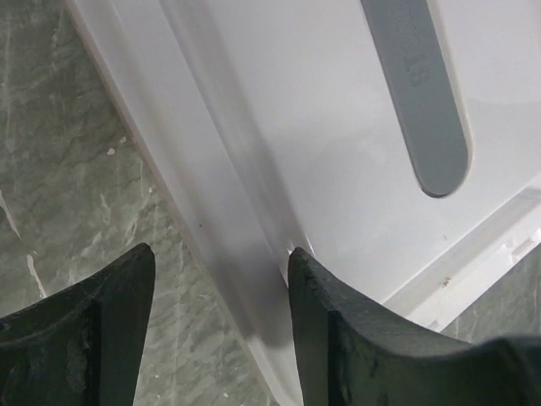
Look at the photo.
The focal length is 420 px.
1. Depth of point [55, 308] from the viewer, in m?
Approximately 0.084 metres
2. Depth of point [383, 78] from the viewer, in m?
Approximately 0.162 metres
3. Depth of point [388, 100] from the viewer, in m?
Approximately 0.164 metres
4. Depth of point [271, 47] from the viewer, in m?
Approximately 0.140 metres
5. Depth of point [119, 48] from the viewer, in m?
Approximately 0.120 metres
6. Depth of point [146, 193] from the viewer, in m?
Approximately 0.272 metres
